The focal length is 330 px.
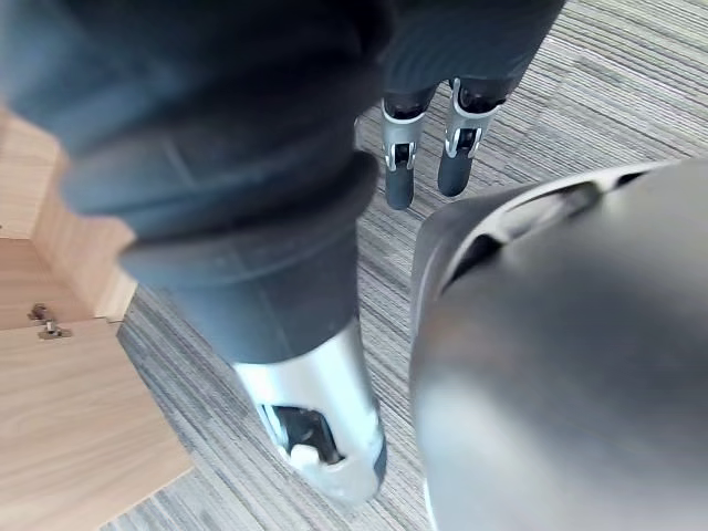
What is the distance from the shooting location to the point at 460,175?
19.6 cm

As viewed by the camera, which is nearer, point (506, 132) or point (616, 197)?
point (616, 197)

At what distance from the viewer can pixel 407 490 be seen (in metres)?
0.581

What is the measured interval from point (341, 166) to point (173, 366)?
0.885 metres

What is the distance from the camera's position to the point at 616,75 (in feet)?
1.516

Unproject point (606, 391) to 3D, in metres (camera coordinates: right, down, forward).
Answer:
(0.048, 0.020, 0.061)

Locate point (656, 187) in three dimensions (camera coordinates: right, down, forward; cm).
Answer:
(7.5, -2.2, 8.0)

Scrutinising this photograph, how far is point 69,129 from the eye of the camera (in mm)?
45

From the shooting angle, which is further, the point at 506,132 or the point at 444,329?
the point at 506,132

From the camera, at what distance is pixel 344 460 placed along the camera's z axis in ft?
0.263

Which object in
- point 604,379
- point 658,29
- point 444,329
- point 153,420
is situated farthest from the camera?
point 153,420

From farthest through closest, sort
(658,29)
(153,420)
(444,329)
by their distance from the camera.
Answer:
(153,420) > (658,29) > (444,329)

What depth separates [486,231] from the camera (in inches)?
3.40

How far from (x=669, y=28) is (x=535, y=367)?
25.83 inches

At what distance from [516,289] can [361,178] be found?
0.046 meters

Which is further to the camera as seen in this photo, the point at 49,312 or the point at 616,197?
the point at 49,312

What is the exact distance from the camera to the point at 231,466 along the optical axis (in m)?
0.734

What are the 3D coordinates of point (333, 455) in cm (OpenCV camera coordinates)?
(-0.2, 4.1, 7.8)

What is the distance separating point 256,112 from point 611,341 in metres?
0.074

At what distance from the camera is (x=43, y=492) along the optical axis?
0.540 metres

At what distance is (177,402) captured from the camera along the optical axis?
0.800 meters

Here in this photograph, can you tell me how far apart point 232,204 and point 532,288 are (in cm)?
6.6

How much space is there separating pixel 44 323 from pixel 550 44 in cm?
110.7
